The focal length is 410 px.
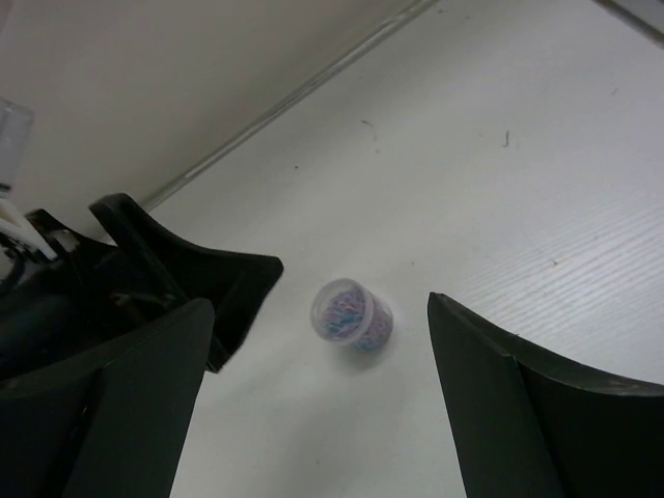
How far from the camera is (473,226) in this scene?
38.4cm

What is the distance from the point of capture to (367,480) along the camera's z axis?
340 millimetres

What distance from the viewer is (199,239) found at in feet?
1.917

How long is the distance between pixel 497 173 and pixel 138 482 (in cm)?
38.3

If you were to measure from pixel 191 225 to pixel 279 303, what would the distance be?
0.230m

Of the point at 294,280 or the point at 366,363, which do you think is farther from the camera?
the point at 294,280

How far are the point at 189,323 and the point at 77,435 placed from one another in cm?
5.5

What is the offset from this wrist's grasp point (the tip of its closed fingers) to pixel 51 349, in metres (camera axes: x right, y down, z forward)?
(-0.130, 0.027, 0.045)

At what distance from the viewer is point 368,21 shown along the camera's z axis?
1.908 feet

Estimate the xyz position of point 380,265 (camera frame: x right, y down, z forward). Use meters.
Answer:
(0.047, 0.013, 0.418)

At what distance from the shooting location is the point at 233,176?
60.4cm

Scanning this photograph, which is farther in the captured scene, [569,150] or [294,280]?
[294,280]

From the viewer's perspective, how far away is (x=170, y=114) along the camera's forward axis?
0.604 meters

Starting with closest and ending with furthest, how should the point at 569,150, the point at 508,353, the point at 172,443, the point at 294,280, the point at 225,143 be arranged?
the point at 508,353, the point at 172,443, the point at 569,150, the point at 294,280, the point at 225,143

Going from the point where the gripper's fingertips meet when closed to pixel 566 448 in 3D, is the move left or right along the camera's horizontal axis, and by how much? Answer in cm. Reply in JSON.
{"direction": "right", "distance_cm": 4.0}

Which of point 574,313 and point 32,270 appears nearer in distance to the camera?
point 32,270

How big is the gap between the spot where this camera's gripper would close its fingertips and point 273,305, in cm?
32.7

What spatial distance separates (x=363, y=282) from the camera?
1.376 feet

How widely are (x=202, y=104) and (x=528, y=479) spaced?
0.635 meters

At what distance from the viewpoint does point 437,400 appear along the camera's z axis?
1.111 ft

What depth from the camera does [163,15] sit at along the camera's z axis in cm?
48.8

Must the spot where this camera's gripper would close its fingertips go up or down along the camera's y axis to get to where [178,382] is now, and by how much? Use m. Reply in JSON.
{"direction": "down", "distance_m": 0.018}

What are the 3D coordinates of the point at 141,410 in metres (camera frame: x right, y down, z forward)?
(-0.045, 0.037, 0.095)

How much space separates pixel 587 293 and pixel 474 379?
0.877 feet

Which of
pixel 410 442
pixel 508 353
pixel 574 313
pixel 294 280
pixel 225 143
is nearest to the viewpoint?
pixel 508 353

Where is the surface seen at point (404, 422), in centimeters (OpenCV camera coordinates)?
(5.9, 14.4, 34.4)

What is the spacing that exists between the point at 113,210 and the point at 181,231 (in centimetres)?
45.8
